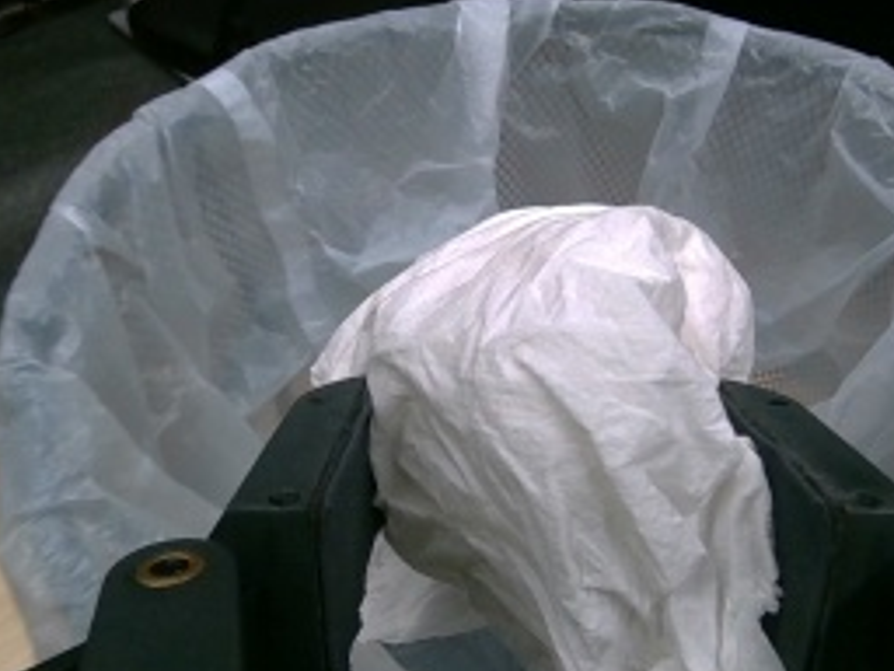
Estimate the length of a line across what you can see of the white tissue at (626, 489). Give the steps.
Physical size ≈ 4.8 cm
Opposite edges: (388, 513), (763, 476)
Apparent size = √((763 - 388)² + (513 - 476)²) = 377 px
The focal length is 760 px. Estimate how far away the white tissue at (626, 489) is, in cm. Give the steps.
Distance from the camera = focal length × physical size / apparent size = 760 × 4.8 / 377 = 9.7 cm
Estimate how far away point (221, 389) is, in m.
0.220
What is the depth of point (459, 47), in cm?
23.3
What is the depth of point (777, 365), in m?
0.248
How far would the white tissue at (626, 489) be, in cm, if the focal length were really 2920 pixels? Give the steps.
Distance from the camera = focal length × physical size / apparent size = 2920 × 4.8 / 377 = 37.2 cm
